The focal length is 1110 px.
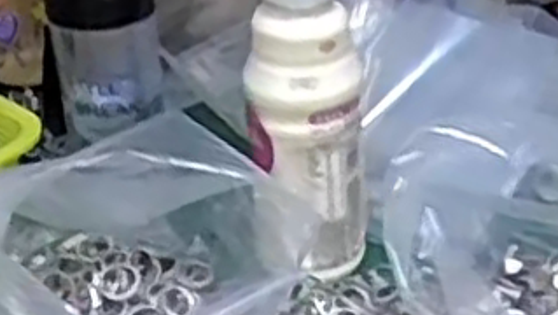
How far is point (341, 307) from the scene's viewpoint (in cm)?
58.5

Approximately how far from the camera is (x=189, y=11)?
3.140 ft

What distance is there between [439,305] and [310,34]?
6.36 inches

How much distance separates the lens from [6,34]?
0.866 m

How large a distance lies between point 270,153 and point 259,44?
2.47 inches

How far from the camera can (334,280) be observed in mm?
653

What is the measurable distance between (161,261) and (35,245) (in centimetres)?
9.0

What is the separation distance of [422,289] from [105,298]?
172mm

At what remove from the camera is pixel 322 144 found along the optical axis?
0.614 meters

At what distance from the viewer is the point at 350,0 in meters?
0.784

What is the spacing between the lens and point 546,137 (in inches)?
20.27

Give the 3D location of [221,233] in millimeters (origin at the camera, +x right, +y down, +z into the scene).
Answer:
(-33, 44, 644)

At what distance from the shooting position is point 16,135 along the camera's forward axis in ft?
2.274

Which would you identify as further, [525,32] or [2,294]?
[525,32]

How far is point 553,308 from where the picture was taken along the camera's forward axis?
1.850 ft

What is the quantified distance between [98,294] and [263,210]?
0.319ft

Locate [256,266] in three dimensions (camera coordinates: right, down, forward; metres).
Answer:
(-0.013, 0.064, 0.644)

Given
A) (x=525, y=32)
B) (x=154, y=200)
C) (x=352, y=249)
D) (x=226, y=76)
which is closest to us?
(x=154, y=200)

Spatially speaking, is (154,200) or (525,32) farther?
(525,32)

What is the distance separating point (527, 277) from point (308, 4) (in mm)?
197

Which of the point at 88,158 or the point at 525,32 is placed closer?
the point at 88,158

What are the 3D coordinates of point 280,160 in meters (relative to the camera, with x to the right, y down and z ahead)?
(0.001, 0.001, 0.622)

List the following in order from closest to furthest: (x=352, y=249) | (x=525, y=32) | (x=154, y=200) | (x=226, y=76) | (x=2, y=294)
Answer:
1. (x=2, y=294)
2. (x=154, y=200)
3. (x=352, y=249)
4. (x=525, y=32)
5. (x=226, y=76)
